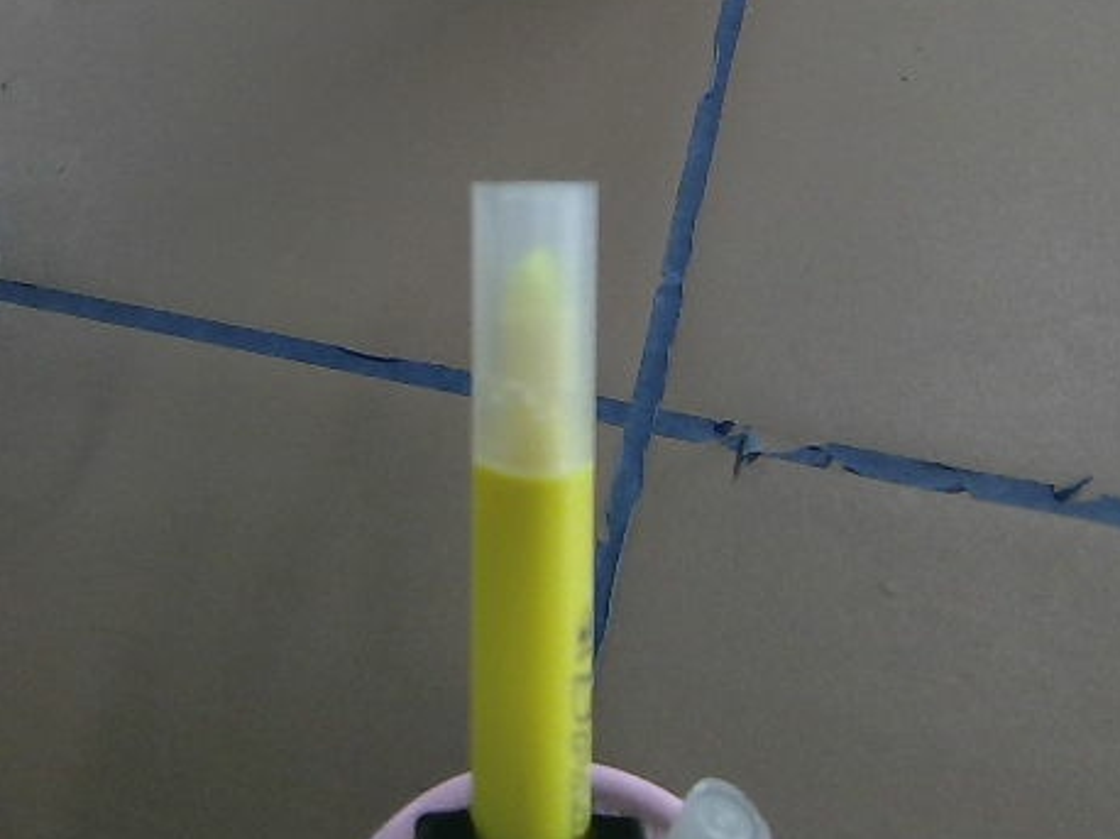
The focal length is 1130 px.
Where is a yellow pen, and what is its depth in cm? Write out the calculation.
Position in the image: (534, 228)
Edge pixels: (474, 524), (593, 524)
Apparent size = 593 - 474 = 119 px
Actual size ≈ 1.3 cm
Distance from the camera = focal length × actual size / apparent size = 1130 × 1.3 / 119 = 12.3 cm
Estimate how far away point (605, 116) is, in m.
0.47
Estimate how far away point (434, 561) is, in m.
0.35
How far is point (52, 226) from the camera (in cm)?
47.1
